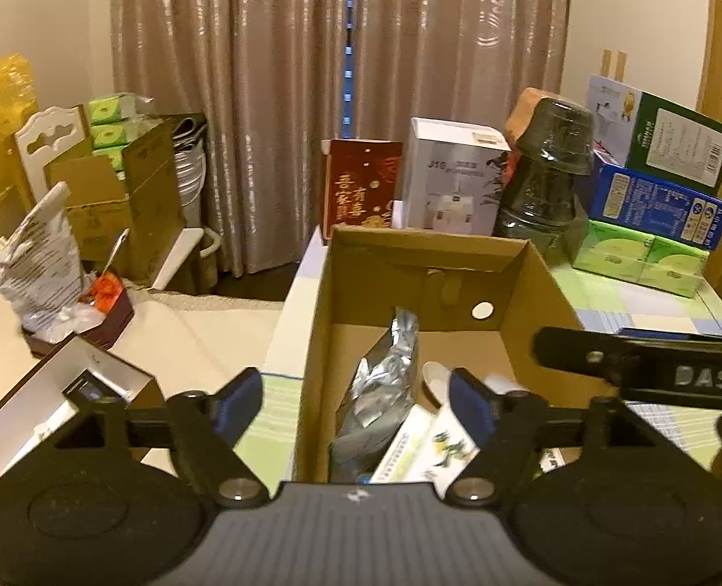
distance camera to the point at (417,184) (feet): 1.8
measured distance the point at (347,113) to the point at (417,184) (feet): 3.4
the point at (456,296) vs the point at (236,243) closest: point at (456,296)
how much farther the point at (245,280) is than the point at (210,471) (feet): 5.6
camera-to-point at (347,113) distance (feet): 4.6
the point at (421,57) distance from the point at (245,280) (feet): 3.9
